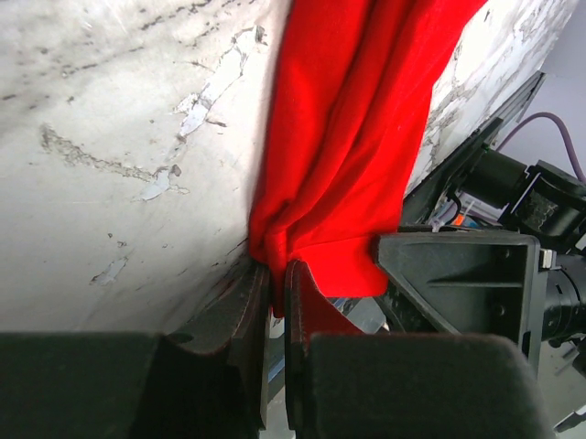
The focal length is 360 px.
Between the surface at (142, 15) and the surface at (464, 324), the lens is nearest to the surface at (142, 15).
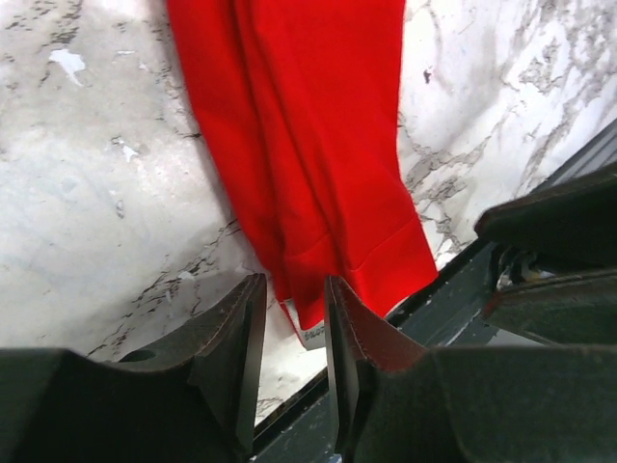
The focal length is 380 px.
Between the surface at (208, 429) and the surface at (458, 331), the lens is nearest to the surface at (208, 429).
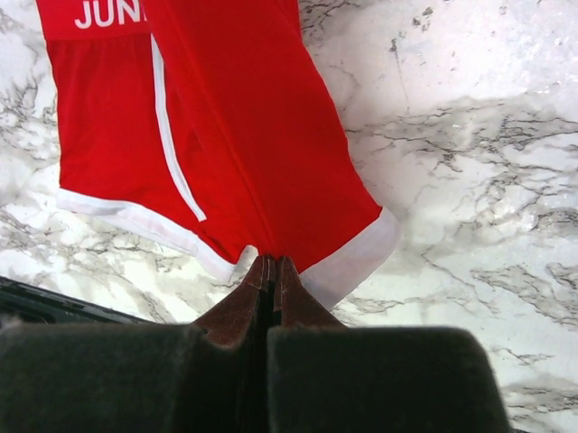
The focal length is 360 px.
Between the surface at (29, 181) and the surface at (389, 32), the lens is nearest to the surface at (389, 32).
